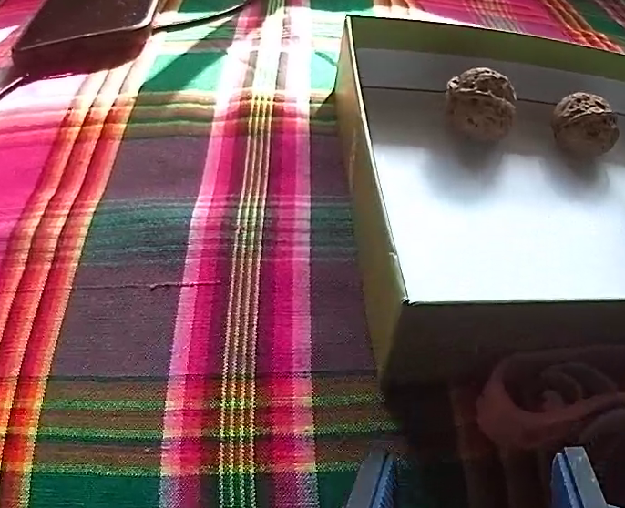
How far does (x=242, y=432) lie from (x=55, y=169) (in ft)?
0.432

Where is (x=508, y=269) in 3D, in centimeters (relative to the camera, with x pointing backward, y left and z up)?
(-17.3, -6.3, -0.4)

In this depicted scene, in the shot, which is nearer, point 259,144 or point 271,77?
point 259,144

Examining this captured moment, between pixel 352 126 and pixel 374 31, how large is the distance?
0.064 metres

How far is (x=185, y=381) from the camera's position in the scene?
145mm

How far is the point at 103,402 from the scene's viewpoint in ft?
0.459

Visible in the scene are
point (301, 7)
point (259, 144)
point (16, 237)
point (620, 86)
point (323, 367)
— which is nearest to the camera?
point (323, 367)

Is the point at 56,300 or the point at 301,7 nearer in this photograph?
the point at 56,300

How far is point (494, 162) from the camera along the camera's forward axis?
0.688 ft

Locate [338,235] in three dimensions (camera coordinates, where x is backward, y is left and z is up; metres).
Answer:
(-0.181, -0.008, 0.006)

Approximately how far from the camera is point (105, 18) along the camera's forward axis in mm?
261

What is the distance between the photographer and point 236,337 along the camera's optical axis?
6.09 inches

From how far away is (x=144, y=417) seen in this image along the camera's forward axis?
0.138 meters

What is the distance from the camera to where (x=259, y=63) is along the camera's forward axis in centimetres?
25.3

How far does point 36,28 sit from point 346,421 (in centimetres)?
25.9

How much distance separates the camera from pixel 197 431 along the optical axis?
136 millimetres

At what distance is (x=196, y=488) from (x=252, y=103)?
6.12 inches

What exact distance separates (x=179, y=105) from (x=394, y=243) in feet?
0.460

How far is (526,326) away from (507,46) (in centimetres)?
15.2

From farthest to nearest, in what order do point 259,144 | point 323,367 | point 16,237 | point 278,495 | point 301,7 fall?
point 301,7, point 259,144, point 16,237, point 323,367, point 278,495

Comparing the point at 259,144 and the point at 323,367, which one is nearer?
the point at 323,367

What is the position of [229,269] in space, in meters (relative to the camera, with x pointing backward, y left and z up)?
(-0.171, 0.026, -0.004)

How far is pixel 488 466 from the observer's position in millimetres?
130
